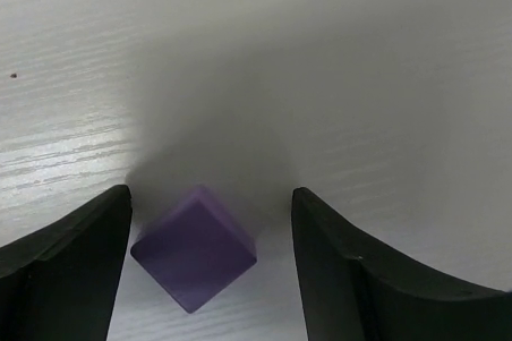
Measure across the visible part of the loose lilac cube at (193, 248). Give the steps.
Actual span ≈ 3.0 cm
Edge pixels: (164, 215), (226, 286)
Span in the image = √((226 - 164)² + (286 - 215)²) = 94 px
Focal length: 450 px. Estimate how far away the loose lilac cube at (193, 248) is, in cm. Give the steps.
Distance from the camera = focal length × actual span / span in the image = 450 × 3.0 / 94 = 14.4 cm
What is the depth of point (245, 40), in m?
0.141
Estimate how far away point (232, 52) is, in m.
0.142
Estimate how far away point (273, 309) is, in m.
0.157
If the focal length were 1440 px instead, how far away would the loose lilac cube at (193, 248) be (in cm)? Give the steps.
Distance from the camera = focal length × actual span / span in the image = 1440 × 3.0 / 94 = 46.0 cm
